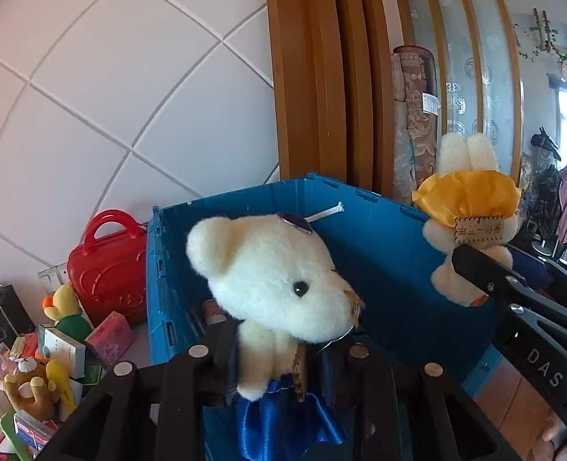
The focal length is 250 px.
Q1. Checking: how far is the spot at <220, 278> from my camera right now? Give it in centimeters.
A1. 8.0 centimeters.

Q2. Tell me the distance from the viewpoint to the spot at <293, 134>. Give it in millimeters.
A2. 704 millimeters.

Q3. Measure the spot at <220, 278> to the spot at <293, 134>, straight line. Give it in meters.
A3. 0.692 meters.

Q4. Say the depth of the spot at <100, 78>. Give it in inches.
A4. 17.5 inches.

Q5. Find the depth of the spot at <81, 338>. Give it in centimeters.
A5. 40.5 centimeters.

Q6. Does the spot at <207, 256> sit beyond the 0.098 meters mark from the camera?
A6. No.

